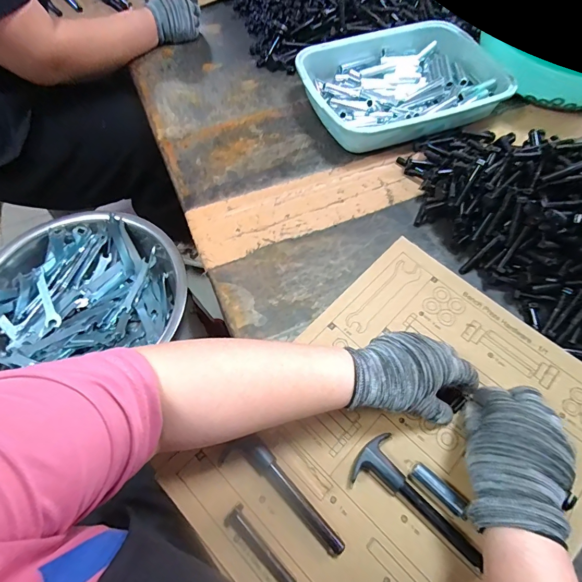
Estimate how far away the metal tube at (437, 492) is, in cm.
33.0
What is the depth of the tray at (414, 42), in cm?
63.6
